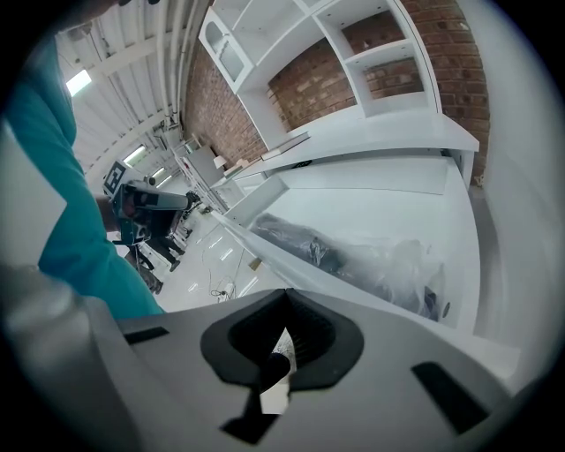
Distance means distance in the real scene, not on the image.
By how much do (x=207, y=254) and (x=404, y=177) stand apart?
235.2 centimetres

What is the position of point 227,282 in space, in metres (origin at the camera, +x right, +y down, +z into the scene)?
(-0.582, 0.591, 1.236)

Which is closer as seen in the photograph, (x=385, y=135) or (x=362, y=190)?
(x=385, y=135)

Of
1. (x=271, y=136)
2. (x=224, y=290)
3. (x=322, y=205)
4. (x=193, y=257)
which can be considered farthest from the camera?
(x=193, y=257)

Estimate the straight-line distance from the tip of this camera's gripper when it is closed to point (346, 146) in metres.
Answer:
0.28

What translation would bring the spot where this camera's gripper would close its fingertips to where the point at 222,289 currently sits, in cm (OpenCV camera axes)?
(-61.2, 59.3, 109.1)

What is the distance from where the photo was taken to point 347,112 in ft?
1.89

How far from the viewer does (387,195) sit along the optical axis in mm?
252

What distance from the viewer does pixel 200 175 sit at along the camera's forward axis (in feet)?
7.42

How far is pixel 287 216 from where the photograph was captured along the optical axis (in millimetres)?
390

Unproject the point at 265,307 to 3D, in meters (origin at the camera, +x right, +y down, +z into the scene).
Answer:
(-0.013, 0.055, 0.080)

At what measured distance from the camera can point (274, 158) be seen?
587 millimetres

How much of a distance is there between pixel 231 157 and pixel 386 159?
2464 millimetres

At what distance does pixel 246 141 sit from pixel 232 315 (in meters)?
1.91

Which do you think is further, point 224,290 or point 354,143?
point 224,290

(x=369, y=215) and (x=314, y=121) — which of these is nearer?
(x=369, y=215)

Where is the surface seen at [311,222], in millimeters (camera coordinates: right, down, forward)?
(63, -6, 314)

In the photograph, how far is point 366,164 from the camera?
0.842ft

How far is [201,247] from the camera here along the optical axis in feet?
7.40

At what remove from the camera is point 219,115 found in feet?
4.73

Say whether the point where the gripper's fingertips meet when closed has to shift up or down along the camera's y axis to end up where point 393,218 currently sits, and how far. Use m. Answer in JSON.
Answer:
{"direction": "up", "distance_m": 0.064}

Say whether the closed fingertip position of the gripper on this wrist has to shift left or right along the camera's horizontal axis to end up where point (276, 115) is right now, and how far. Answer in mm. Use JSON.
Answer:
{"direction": "left", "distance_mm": 56}

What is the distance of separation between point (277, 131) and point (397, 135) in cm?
98.1

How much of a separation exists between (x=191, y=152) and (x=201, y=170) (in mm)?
492

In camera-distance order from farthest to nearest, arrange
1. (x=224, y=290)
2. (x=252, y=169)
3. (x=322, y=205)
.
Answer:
(x=224, y=290), (x=252, y=169), (x=322, y=205)

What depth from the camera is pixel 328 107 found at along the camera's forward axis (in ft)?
2.24

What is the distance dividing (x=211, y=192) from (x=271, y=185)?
247.2 centimetres
